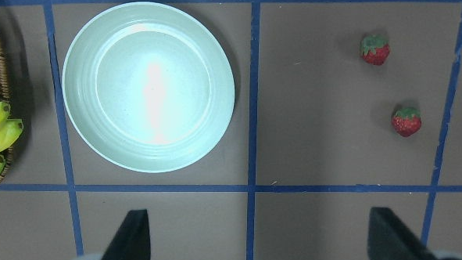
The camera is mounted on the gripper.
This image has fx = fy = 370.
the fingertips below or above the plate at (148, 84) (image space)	Below.
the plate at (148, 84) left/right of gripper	Left.
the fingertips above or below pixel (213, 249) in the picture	Above.
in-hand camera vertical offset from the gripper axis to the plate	Up 2.9 cm.
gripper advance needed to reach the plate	28.7 cm.
